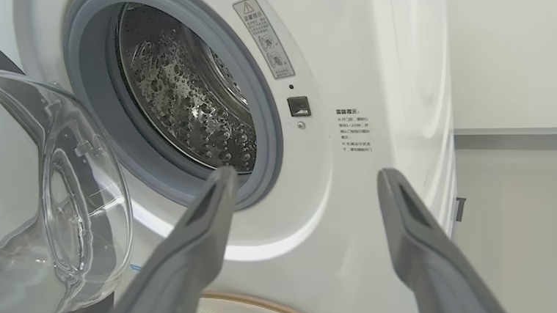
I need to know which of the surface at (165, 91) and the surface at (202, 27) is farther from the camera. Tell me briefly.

My answer is the surface at (165, 91).

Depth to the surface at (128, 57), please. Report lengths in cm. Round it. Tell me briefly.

Somewhere near 56 cm.

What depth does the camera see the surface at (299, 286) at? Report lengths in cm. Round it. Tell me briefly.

The camera is 51 cm from the surface at (299, 286).

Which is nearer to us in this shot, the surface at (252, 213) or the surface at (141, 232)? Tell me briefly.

Going with the surface at (252, 213).

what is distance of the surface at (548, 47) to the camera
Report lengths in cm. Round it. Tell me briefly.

Close to 72 cm.

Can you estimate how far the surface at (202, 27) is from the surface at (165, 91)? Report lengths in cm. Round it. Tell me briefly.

It's about 41 cm.

